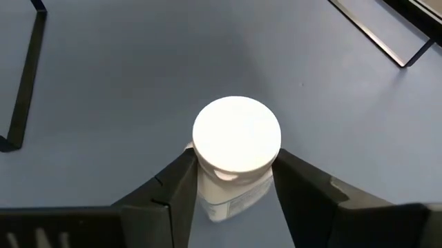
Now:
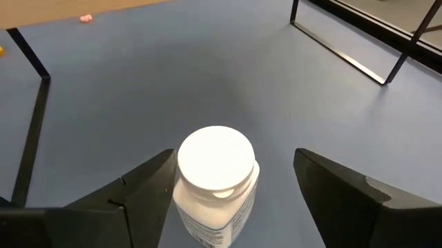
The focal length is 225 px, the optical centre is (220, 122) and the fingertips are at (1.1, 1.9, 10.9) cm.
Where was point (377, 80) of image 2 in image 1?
[397, 61]
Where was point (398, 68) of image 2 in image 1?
[421, 53]
